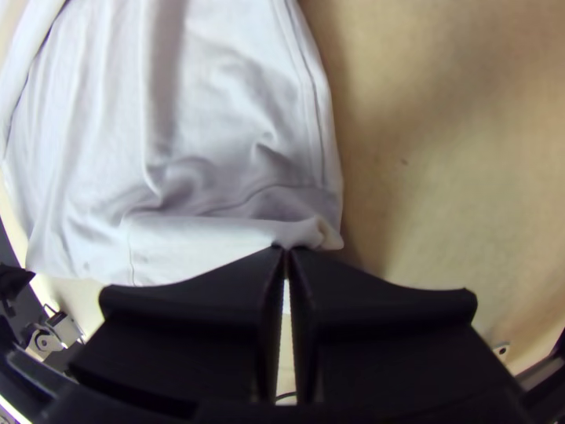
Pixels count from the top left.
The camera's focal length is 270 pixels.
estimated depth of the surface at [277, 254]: 92 mm
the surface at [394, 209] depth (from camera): 143 mm
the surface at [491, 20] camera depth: 83 mm
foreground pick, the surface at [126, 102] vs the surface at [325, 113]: the surface at [325, 113]
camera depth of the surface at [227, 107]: 135 mm
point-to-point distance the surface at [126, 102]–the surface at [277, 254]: 152 mm
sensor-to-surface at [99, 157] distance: 180 mm
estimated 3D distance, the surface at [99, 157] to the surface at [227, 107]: 129 mm
